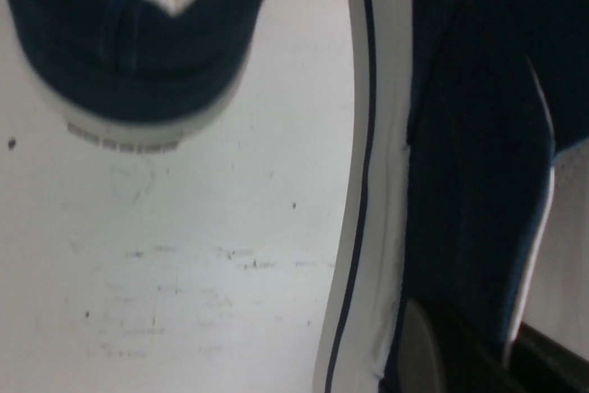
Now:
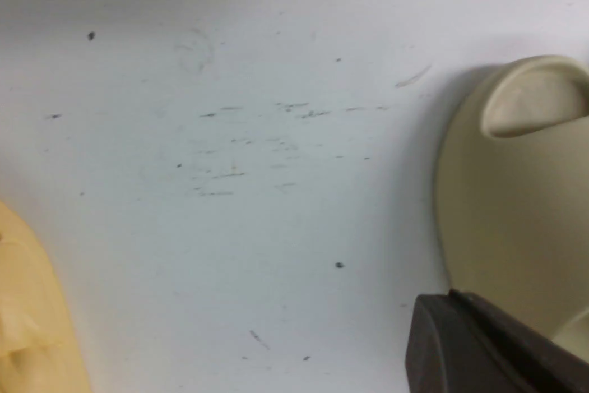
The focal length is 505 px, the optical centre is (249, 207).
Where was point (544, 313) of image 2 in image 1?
out of view
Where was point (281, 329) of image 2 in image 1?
out of view
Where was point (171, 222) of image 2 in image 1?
[67, 380]
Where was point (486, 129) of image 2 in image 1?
hidden
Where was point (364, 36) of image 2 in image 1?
[322, 187]
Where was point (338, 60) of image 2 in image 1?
[290, 209]
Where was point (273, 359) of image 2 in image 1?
out of view
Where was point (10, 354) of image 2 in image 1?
out of view
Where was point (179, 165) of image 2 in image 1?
[89, 311]
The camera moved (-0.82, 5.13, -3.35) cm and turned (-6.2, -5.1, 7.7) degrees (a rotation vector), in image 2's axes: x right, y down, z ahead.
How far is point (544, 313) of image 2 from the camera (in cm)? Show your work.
In image 1: out of view, so can't triangulate
Estimated depth ≈ 22.7 cm
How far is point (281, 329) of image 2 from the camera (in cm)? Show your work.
In image 1: out of view, so can't triangulate
Estimated depth ≈ 27.5 cm
